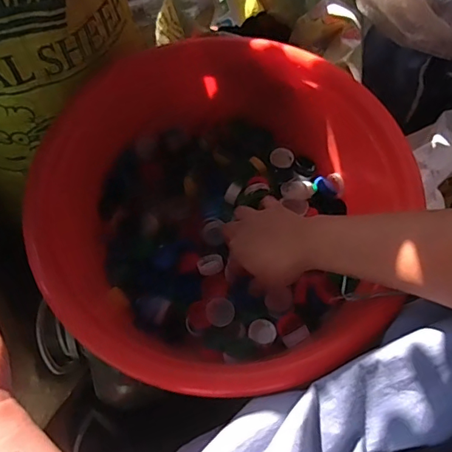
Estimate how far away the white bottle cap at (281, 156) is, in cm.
61.0
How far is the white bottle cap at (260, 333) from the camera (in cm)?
52.1
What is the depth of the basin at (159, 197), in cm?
52.7
